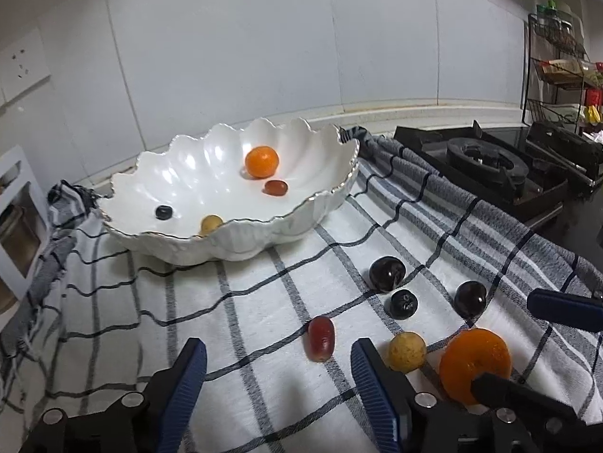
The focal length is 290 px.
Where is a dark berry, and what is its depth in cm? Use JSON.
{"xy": [388, 272], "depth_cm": 20.8}
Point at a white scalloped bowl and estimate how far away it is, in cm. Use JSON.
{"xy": [200, 177], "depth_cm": 37.9}
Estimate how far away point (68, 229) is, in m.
0.33
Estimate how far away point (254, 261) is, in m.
0.27
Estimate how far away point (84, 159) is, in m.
0.36
